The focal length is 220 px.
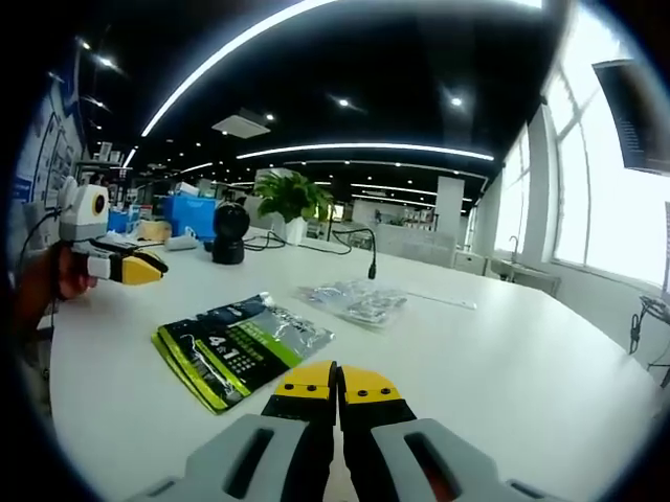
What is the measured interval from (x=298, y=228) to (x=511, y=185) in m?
3.681

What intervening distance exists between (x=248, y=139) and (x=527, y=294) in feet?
18.199

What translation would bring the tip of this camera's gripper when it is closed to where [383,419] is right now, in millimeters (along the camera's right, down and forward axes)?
(1, -2, -69)

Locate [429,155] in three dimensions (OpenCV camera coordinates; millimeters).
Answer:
(1759, -2177, 4111)

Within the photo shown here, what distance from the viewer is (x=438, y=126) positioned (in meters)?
2.931

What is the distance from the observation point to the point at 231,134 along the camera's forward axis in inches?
145.48

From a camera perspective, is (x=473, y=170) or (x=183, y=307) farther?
(x=473, y=170)

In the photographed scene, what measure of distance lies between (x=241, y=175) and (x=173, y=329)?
632.5cm

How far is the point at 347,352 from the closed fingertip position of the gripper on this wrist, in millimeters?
98

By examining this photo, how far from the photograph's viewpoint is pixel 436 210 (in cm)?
489.7

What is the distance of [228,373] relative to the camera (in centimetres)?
13.4

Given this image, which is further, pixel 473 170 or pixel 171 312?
pixel 473 170

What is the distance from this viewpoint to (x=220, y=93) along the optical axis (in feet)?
7.986

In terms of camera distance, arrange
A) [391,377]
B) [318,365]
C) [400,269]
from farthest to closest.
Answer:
1. [400,269]
2. [391,377]
3. [318,365]

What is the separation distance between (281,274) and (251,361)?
307 mm

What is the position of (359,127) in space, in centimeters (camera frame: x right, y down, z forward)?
(23.2, -236.3, 350.0)

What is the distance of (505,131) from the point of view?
2.375 metres

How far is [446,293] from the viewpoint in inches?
19.77

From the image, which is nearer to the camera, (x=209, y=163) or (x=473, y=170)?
(x=473, y=170)

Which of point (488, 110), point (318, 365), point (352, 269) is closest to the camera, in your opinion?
point (318, 365)

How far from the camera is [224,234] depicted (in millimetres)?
440

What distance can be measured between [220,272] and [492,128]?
3839 millimetres

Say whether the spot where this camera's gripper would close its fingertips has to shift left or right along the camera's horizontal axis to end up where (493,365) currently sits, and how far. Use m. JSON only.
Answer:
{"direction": "right", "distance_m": 0.163}

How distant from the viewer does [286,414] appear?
0.059 m

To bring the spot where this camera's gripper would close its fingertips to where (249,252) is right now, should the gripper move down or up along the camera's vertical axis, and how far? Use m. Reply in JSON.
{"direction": "up", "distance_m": 0.071}

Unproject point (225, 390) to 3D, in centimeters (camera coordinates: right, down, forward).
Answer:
(-8.5, 9.3, 11.8)

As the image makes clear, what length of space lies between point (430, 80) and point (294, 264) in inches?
112.19
